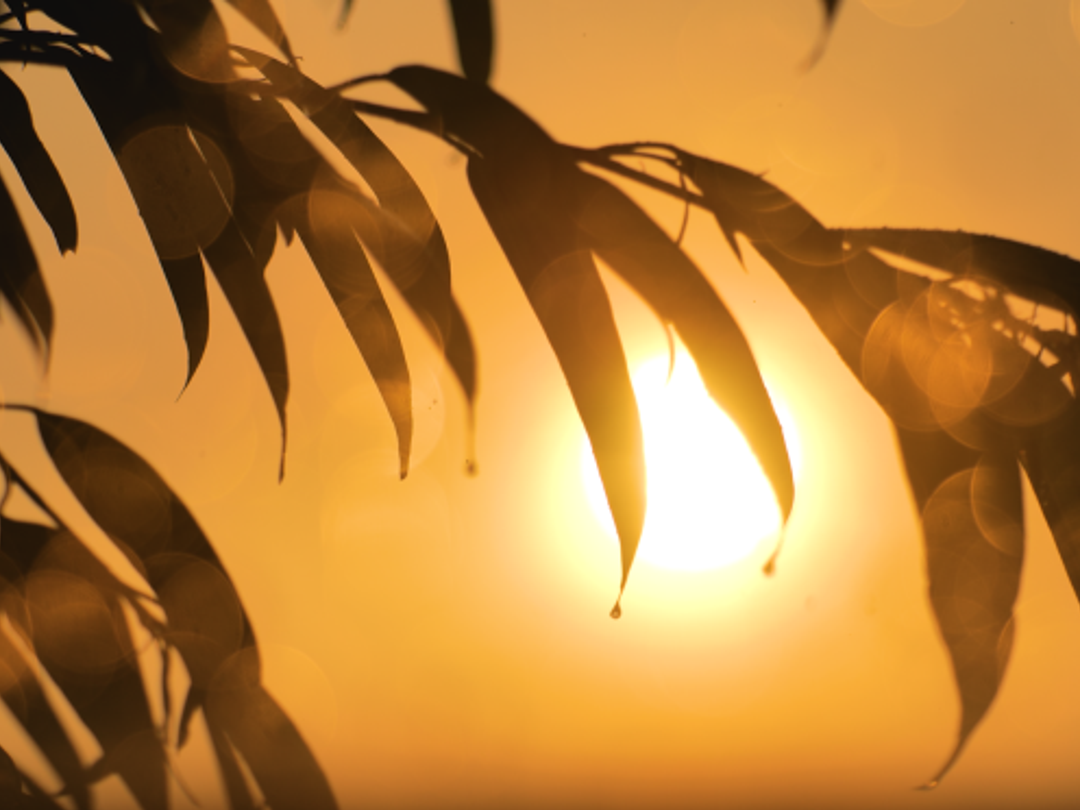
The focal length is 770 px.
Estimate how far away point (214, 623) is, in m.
0.191
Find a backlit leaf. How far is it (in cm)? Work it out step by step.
Location: (615, 242)
Edges: (427, 68), (789, 512)
Size in the image = √((789 - 427)² + (512 - 68)²) = 573 px
Actual size ≈ 9.8 cm
Depth = focal length × actual size / size in the image = 770 × 9.8 / 573 = 13.2 cm
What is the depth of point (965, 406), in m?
0.128
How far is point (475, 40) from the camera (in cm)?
14.6
